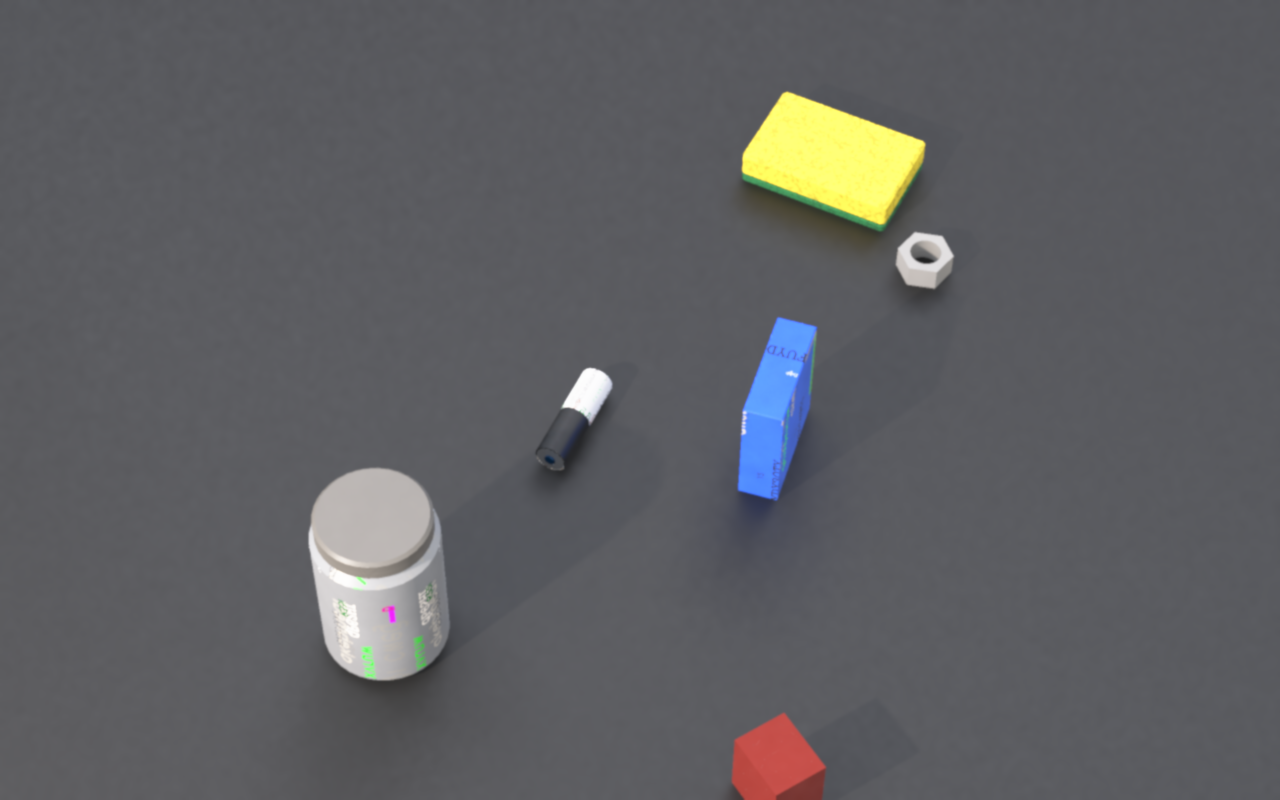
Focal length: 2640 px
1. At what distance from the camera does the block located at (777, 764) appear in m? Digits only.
1.48
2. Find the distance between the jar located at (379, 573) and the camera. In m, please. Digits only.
1.48
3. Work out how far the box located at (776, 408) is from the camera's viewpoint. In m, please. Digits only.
1.59
